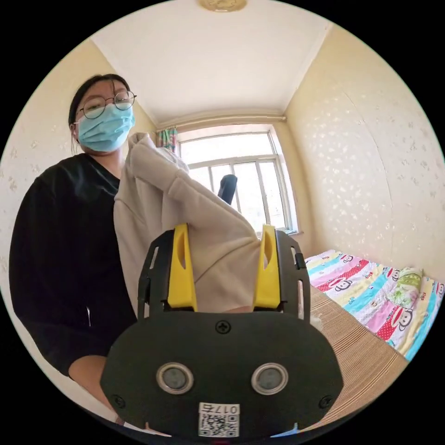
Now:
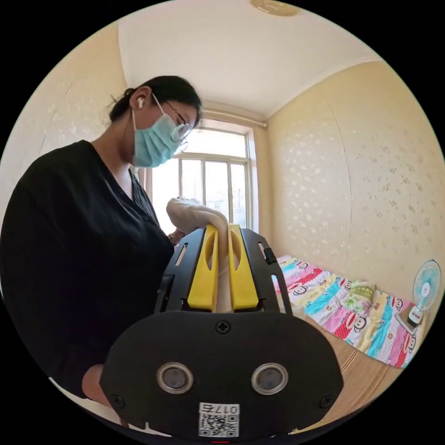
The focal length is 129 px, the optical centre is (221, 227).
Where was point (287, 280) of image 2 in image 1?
[329, 276]
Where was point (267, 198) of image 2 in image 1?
[303, 191]
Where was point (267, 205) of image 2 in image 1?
[304, 198]
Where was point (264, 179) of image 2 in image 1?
[296, 171]
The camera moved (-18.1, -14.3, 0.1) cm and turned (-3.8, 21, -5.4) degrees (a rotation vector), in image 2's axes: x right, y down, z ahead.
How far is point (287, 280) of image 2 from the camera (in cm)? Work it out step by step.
Same point in image 1: (329, 276)
Lens distortion: too large to triangulate
Depth by eye ~ 144.6 cm
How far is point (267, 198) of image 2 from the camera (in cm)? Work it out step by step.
Same point in image 1: (303, 191)
Lens distortion: too large to triangulate
Depth by eye ~ 255.7 cm
